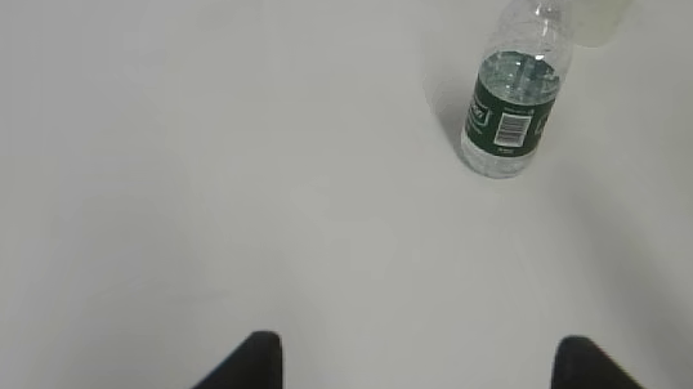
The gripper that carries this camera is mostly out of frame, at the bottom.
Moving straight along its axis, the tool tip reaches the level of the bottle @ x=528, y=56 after 11.5 inches.
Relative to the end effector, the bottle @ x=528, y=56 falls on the right.
